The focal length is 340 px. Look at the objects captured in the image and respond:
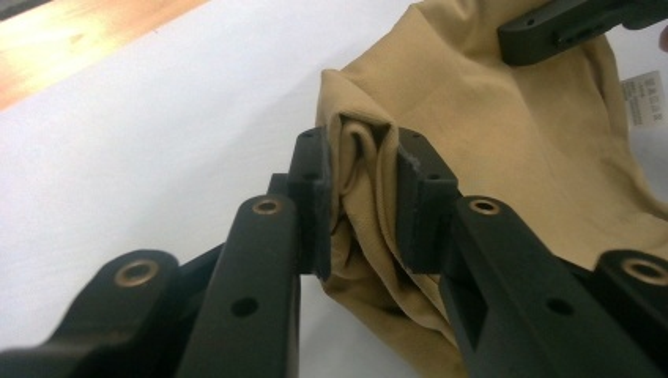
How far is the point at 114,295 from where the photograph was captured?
5.5 cm

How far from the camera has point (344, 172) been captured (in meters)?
0.10

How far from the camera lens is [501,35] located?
0.481 feet

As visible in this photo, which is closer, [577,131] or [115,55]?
[577,131]

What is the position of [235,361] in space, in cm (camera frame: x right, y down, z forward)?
(-1.3, 2.2, 4.4)

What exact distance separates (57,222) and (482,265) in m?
0.18

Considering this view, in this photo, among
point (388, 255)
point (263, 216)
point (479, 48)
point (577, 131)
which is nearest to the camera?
point (263, 216)

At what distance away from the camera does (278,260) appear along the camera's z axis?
0.06 metres

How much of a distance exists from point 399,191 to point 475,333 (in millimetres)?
40

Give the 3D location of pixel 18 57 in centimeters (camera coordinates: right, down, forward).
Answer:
(-20.9, -8.7, 22.5)

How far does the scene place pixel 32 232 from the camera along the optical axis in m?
0.16

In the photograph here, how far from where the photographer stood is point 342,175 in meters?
0.10

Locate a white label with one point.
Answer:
(646, 93)

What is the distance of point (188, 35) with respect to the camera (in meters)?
0.23

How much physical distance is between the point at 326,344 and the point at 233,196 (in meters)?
0.09

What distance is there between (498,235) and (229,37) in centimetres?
22.4

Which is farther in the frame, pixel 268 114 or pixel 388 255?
pixel 268 114

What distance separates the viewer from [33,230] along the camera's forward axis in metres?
0.16
